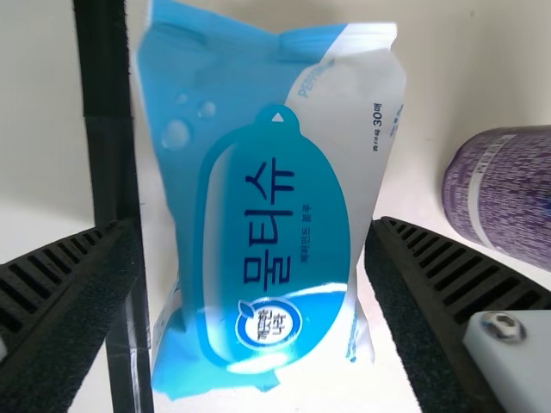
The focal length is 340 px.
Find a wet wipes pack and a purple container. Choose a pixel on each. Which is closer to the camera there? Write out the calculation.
Wet wipes pack: pixel (271, 198), depth ≈ 9.9 cm
Purple container: pixel (508, 194), depth ≈ 12.4 cm
Comparison: 9.9 < 12.4
Closer: wet wipes pack
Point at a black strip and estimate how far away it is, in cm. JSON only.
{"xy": [108, 163], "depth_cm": 14.0}
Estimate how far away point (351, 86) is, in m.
0.104
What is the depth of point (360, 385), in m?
0.176
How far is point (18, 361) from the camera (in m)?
0.062
